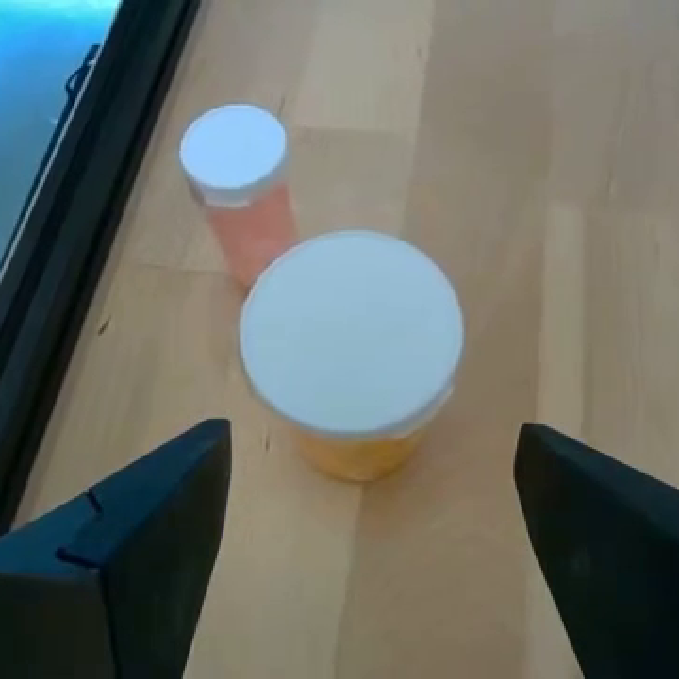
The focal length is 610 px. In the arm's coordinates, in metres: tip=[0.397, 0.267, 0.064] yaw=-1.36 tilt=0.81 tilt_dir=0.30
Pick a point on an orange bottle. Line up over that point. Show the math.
Orange bottle: pixel (351, 368)
Spot straight below the gripper: (379, 520)
Error right in the picture ~ -0.003 m
Error up in the picture ~ 0.017 m
Picture right, in the arm's axes = (cos(yaw), sin(yaw)) = (cos(-1.36), sin(-1.36)) = (0.209, -0.978)
Picture up, in the arm's axes = (-sin(yaw), cos(yaw)) = (0.978, 0.209)
Move = error right * picture right + error up * picture up = -0.003 * (0.209, -0.978) + 0.017 * (0.978, 0.209) = (0.016, 0.006) m
Target = tip + move = (0.397, 0.267) + (0.016, 0.006) = (0.413, 0.273) m
Length of the move = sqrt(0.016**2 + 0.006**2) = 0.017 m
Lined up before the move (within 0.02 m)? 0.017 < 0.02, so yes
